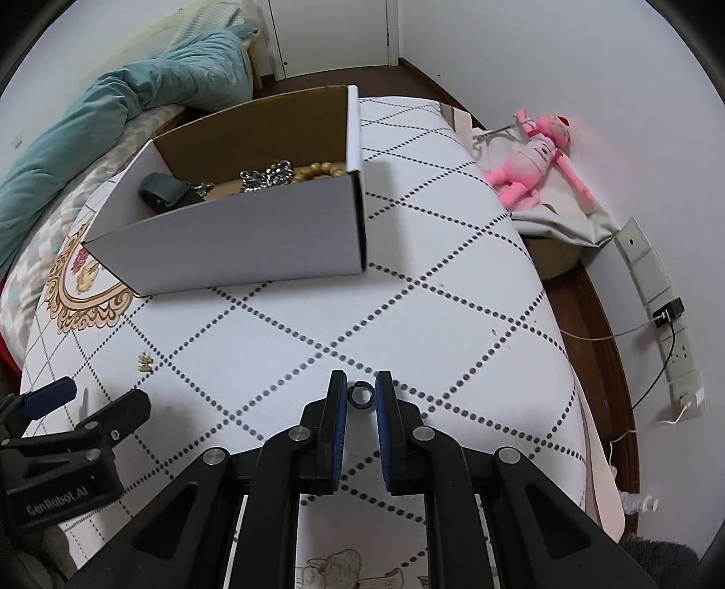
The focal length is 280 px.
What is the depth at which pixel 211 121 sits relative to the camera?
0.521ft

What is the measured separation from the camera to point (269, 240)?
13.0cm

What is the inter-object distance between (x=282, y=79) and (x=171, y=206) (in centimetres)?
220.1

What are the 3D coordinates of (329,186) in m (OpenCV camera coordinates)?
(-0.012, -0.048, 0.103)

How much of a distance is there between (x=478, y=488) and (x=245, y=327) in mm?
140

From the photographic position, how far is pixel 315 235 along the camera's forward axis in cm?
12.9

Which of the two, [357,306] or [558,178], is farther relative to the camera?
[558,178]

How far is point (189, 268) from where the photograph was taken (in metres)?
0.144

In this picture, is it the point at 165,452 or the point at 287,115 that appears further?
the point at 287,115

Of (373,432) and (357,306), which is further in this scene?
(357,306)

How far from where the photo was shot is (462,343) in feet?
0.457

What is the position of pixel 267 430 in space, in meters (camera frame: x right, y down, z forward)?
(-0.046, 0.061, 0.126)

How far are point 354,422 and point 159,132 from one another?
873 mm

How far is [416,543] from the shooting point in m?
0.096

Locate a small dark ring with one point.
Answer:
(361, 395)

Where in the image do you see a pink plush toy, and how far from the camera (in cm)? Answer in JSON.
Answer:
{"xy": [535, 158], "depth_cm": 49.6}

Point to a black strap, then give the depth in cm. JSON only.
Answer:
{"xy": [158, 190], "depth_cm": 14.4}

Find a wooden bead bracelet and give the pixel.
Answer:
[316, 171]

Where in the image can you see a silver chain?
(268, 174)

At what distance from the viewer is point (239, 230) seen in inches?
4.74

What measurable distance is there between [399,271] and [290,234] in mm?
67

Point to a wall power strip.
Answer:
[656, 290]

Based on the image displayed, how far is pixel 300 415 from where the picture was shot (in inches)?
5.08
